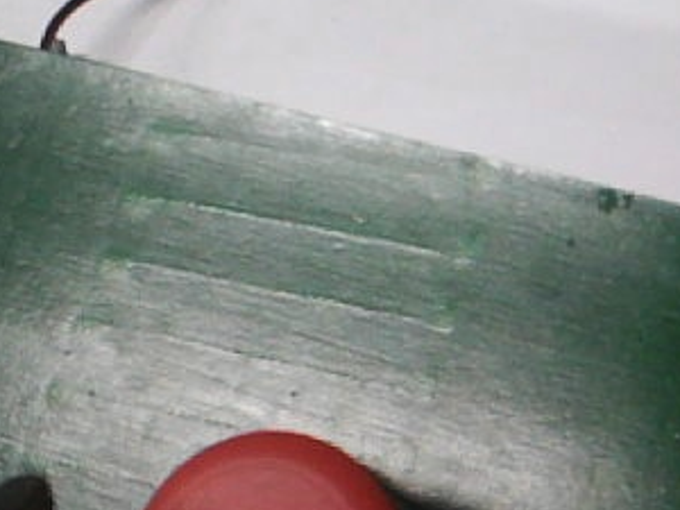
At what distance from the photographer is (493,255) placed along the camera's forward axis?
227 mm

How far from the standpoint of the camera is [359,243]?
0.766ft

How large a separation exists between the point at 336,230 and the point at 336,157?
1.6 centimetres

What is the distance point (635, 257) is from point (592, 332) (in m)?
0.018

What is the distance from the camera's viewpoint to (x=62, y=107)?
255 millimetres

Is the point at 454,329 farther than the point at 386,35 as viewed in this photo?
No

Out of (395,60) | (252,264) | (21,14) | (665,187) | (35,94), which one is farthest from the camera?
(21,14)

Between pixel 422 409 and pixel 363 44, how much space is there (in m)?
0.138

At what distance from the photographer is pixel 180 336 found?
236mm

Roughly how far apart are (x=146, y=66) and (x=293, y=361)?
139 mm

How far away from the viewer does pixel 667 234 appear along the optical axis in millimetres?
221

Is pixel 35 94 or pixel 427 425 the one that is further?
pixel 35 94

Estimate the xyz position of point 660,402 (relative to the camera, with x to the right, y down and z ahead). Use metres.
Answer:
(0.062, 0.029, 0.213)

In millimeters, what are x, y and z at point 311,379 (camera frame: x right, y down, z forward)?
(-6, 25, 228)

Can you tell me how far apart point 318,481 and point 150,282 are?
0.100m

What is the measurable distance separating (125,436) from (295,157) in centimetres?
6.8

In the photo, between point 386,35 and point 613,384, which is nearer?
point 613,384

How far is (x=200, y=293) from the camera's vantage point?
0.778ft

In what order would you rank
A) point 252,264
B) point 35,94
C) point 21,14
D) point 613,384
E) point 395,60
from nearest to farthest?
point 613,384 < point 252,264 < point 35,94 < point 395,60 < point 21,14

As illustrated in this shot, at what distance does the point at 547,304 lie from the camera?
22.2 cm

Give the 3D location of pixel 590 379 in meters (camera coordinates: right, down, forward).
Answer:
(0.049, 0.025, 0.217)

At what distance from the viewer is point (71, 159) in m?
0.252

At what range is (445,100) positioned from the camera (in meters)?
0.314
